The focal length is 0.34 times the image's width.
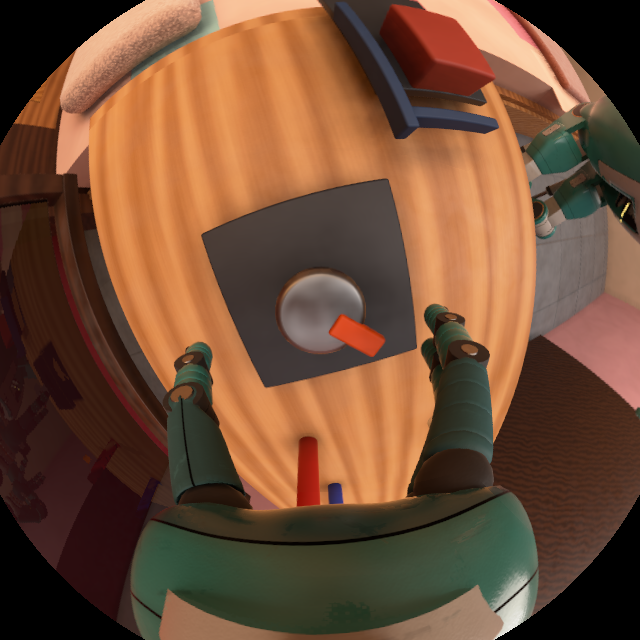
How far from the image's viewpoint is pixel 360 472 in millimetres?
311

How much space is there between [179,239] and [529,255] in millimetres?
395

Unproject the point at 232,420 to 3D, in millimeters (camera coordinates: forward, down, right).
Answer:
(250, 131, -114)

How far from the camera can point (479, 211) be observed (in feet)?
0.53

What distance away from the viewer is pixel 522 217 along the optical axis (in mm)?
161

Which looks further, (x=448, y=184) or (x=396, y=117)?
(x=448, y=184)

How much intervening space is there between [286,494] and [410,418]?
30.1cm

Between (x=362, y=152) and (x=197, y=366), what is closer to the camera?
(x=197, y=366)

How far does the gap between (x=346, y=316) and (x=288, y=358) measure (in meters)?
0.08

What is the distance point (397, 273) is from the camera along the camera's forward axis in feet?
0.50

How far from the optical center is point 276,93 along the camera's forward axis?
0.385ft

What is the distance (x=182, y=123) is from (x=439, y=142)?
0.25 m

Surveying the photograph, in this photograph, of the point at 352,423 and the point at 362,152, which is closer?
the point at 362,152

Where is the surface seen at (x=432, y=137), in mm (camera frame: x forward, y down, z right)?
(136, -171, 105)

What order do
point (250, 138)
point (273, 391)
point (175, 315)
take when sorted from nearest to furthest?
1. point (250, 138)
2. point (175, 315)
3. point (273, 391)

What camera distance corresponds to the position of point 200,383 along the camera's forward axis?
0.09 meters

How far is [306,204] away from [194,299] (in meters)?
0.14

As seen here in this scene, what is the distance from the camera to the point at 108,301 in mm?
882

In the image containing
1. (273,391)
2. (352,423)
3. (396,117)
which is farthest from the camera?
(352,423)

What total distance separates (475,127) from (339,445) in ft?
1.28

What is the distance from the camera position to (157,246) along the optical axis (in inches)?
6.50

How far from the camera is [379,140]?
0.459 feet

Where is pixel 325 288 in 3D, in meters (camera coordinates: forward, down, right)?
(0.110, -0.016, 0.003)
